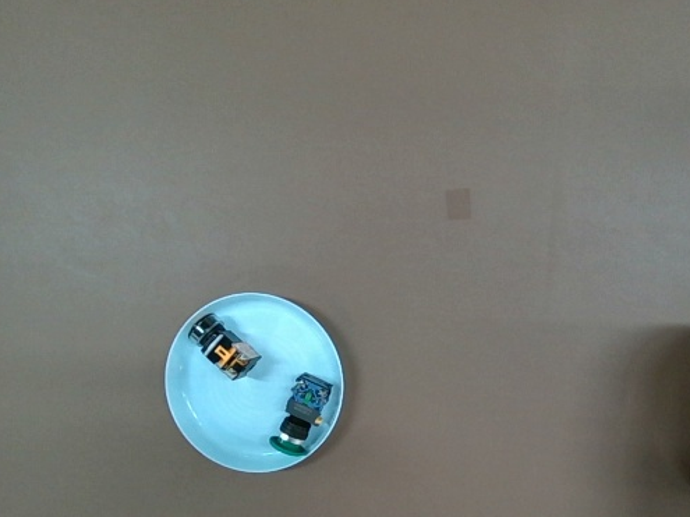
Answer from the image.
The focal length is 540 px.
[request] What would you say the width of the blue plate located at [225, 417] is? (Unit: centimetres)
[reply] For the blue plate located at [225, 417], the width is 18.6 cm.
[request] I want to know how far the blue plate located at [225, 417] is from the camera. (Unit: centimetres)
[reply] From the lens, the blue plate located at [225, 417] is about 57.2 cm away.
